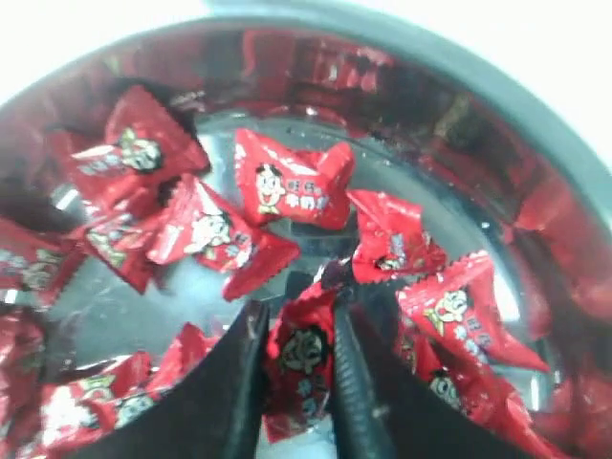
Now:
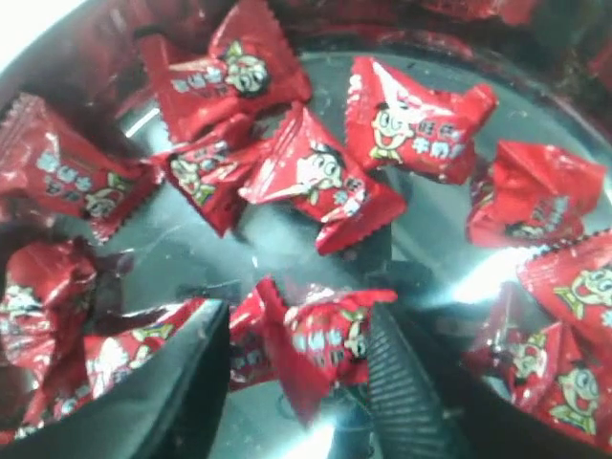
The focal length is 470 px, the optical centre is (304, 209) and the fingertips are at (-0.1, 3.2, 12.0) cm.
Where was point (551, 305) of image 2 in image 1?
[422, 325]
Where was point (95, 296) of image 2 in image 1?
[46, 356]
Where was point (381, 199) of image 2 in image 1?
[270, 248]
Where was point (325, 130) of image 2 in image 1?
[214, 194]
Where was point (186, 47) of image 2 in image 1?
[94, 133]
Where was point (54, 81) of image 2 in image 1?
out of view
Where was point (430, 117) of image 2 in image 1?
[295, 176]
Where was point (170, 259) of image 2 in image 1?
[105, 318]
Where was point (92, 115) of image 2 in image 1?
[29, 197]
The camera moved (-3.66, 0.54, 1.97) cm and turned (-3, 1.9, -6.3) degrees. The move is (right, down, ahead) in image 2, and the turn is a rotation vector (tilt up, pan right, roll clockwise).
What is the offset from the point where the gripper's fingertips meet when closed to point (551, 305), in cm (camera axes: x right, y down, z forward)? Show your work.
In image 1: (422, 325)
Lens distortion: small
Corrected for the turn = (422, 325) rotated by (3, -1.9, 6.3) degrees = (392, 310)
Parallax in x = 392 - 551 = -159 px
Pixels from centre = 392 - 304 = 88 px
Depth = (focal length · move right - pixels from centre · move ahead) / parallax = (470 · (-3.66) - 88 · 1.97) / (-159) = (-1720.2 - 173.36) / (-159) = -1893.56 / (-159) = 11.9 cm
Right of the camera = (x - centre x) · depth / focal length = (551 - 304) · 11.9 / 470 = 6.3 cm
Down from the camera = (y - centre y) · depth / focal length = (305 - 209) · 11.9 / 470 = 2.4 cm
From the fingertips = (right, down, depth) - fingertips = (6.3, 2.4, 11.9) - (-0.1, 3.2, 12.0) = (6.4, -0.8, -0.1) cm
Between the fingers? no
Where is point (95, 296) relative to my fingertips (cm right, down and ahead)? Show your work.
In image 1: (46, 356)
Lens distortion: small
Corrected for the turn = (46, 356) rotated by (3, -1.9, 6.3) degrees = (16, 302)
Parallax in x = 16 - 95 = -79 px
Pixels from centre = 16 - 304 = -288 px
Depth = (focal length · move right - pixels from centre · move ahead) / parallax = (470 · (-3.66) - (-288) · 1.97) / (-79) = (-1720.2 - (-567.36)) / (-79) = -1152.84 / (-79) = 14.6 cm
Right of the camera = (x - centre x) · depth / focal length = (95 - 304) · 14.6 / 470 = -6.5 cm
Down from the camera = (y - centre y) · depth / focal length = (296 - 209) · 14.6 / 470 = 2.7 cm
From the fingertips = (right, down, depth) - fingertips = (-6.5, 2.7, 14.6) - (-0.1, 3.2, 12.0) = (-6.4, -0.5, 2.6) cm
Between the fingers? no
